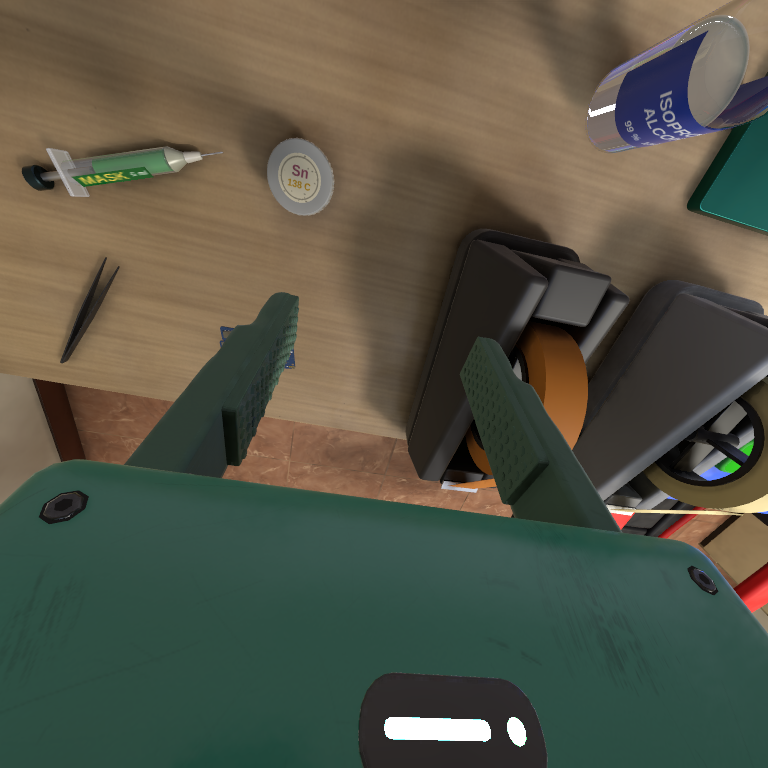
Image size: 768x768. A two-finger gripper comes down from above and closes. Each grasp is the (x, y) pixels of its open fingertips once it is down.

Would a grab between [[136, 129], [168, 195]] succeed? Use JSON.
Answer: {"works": true}

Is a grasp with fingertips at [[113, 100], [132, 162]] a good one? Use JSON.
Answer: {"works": false, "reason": "finger_hits_object"}

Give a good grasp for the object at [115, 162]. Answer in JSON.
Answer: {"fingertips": [[131, 131], [159, 197]]}

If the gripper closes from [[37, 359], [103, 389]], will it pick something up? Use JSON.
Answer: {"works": false, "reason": "misses"}

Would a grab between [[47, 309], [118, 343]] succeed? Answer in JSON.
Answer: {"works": true}

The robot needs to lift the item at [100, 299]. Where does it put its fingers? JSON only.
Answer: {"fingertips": [[69, 303], [107, 327]]}

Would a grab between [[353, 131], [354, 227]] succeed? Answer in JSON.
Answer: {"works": false, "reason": "slips"}

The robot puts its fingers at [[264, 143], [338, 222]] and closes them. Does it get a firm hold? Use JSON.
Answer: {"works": true}

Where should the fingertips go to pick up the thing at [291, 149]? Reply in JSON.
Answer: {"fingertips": [[298, 229], [316, 126]]}

